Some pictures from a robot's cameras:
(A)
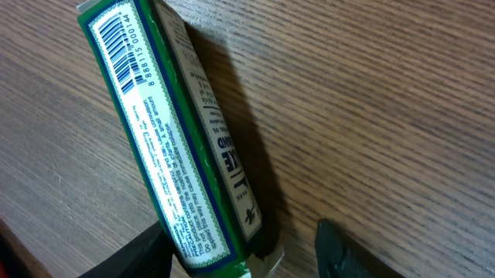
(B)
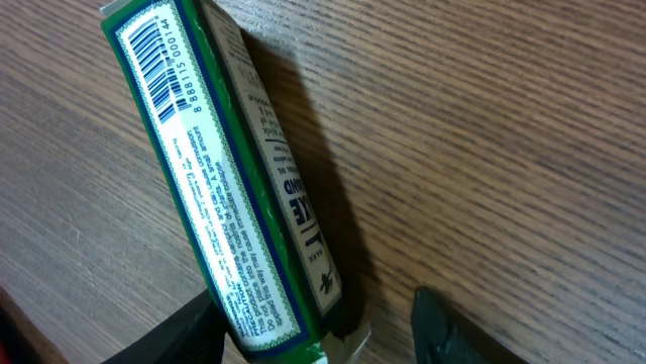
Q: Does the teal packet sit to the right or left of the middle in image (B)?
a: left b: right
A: a
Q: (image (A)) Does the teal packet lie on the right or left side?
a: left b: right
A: a
